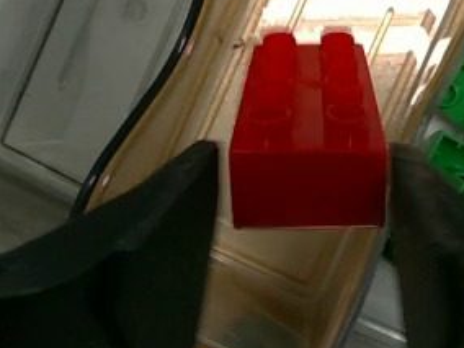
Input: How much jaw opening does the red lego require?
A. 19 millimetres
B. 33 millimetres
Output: B
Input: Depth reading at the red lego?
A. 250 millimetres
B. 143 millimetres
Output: B
